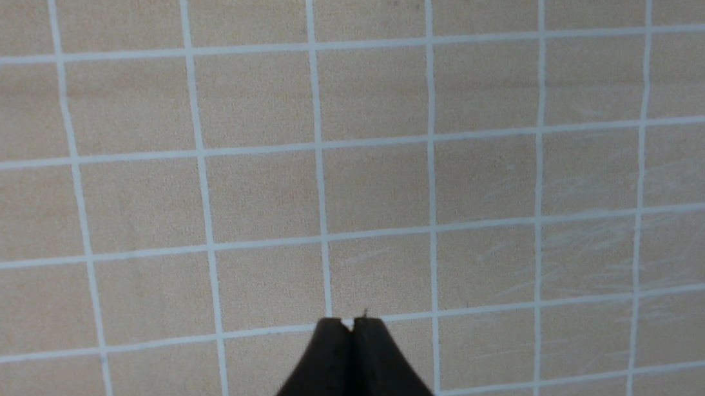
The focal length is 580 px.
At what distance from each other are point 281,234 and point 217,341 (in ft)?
0.17

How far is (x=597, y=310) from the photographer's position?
26.8cm

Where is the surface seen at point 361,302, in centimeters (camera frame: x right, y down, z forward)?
(0.4, 4.5, 24.9)

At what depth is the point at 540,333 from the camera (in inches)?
10.46

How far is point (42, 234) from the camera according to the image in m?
0.22

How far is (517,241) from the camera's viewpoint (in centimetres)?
25.6

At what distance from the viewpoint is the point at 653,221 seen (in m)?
0.27

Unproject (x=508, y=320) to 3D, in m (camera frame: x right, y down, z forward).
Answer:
(0.070, 0.055, 0.262)

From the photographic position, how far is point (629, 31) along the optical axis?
249mm

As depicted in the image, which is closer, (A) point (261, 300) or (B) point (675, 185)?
(A) point (261, 300)

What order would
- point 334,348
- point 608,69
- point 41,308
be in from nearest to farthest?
point 334,348
point 41,308
point 608,69

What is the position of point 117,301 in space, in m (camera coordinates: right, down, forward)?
(-0.095, 0.042, 0.232)

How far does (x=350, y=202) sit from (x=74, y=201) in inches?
4.24

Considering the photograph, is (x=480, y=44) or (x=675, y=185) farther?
(x=675, y=185)

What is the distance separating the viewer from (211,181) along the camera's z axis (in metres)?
0.23

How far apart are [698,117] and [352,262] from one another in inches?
6.47

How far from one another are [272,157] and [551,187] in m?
0.12

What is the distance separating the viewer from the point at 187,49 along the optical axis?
0.22 m

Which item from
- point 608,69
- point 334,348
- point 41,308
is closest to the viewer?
point 334,348

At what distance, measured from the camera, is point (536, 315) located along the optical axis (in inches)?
10.38

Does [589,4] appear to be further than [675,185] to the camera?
No

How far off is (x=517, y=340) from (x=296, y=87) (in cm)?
14.9

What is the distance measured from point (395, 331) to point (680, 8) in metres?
0.18
